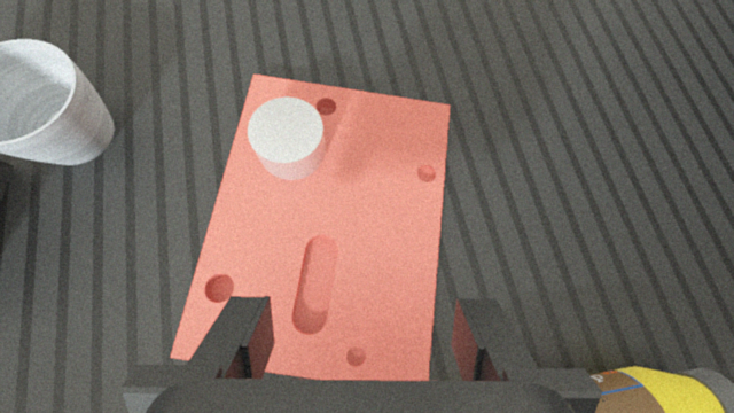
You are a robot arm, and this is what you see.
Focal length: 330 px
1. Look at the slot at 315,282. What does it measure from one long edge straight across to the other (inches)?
0.8
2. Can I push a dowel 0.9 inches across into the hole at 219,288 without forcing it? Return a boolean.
False
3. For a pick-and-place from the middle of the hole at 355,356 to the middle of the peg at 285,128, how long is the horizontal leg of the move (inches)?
5.2
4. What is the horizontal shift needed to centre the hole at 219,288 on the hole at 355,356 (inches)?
3.4
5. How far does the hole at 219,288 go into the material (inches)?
0.4
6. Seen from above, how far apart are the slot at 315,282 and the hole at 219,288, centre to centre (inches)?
2.2
